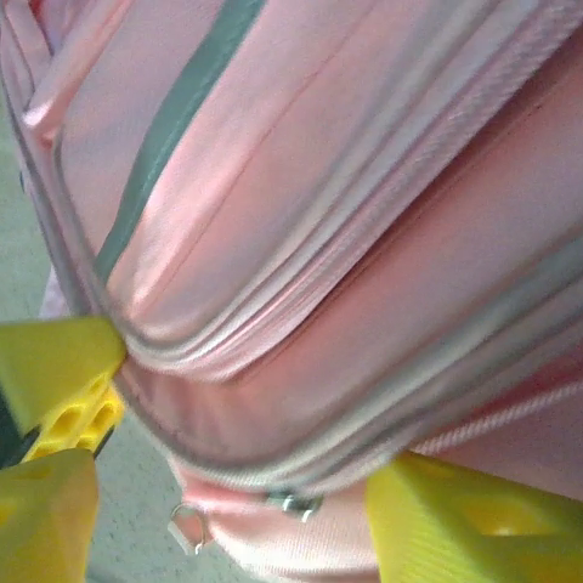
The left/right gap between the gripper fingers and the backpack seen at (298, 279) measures 1.5 cm to the right.
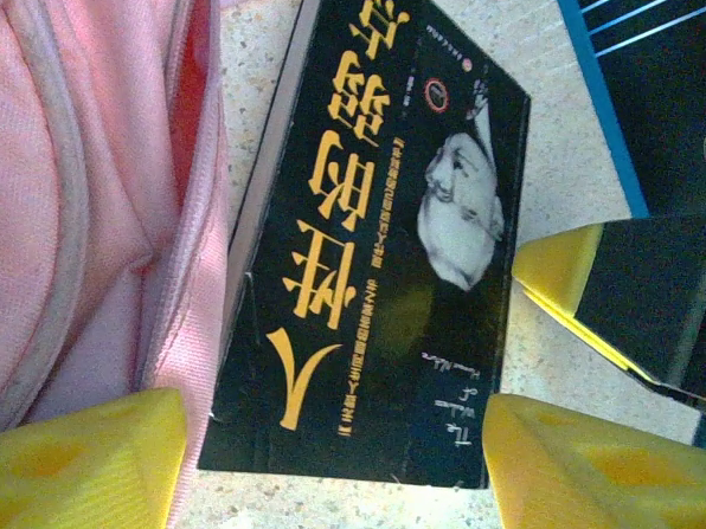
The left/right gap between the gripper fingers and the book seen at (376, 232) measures 1.6 cm to the right.
